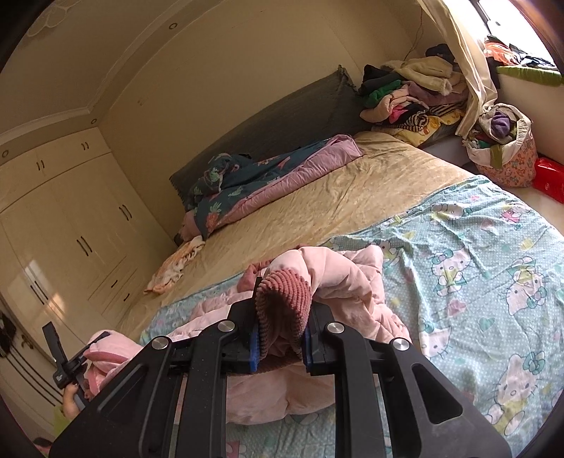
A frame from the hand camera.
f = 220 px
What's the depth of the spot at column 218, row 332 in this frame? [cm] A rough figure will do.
7 cm
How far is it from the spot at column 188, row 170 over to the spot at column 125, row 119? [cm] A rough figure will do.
136 cm
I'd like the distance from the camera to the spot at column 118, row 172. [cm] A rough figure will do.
235 cm
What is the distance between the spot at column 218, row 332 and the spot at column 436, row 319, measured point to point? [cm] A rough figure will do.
34 cm
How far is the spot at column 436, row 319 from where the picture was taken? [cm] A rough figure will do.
25 cm
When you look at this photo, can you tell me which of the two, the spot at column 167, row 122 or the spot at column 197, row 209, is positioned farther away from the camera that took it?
the spot at column 167, row 122
